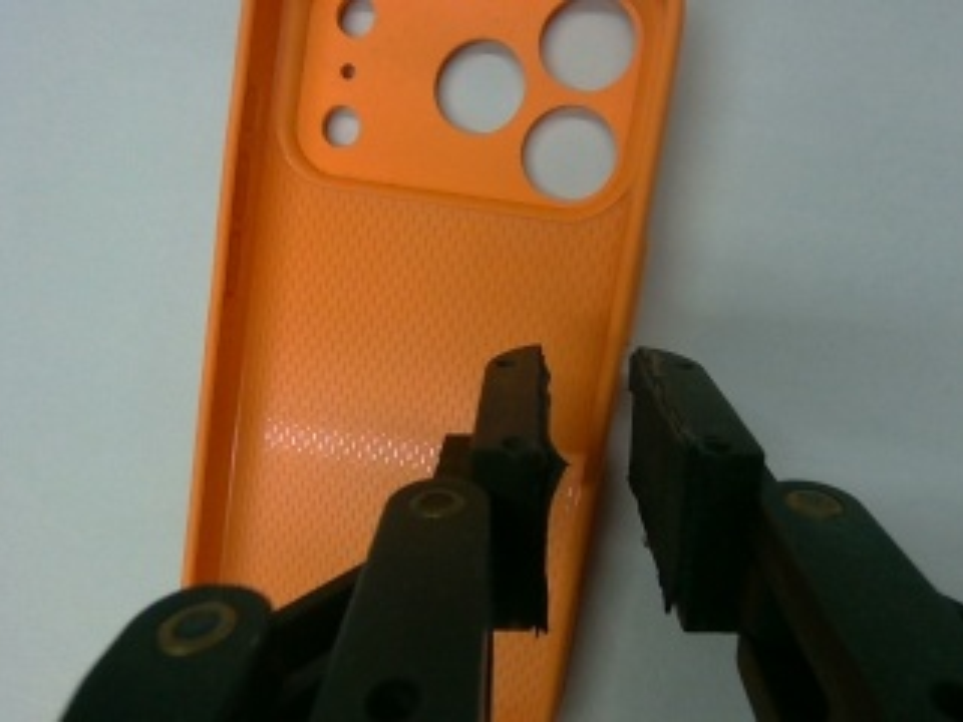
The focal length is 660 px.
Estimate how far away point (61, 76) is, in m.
0.13
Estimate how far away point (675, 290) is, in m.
0.12
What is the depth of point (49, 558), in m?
0.14
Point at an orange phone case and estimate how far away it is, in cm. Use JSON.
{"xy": [404, 263], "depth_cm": 12.2}
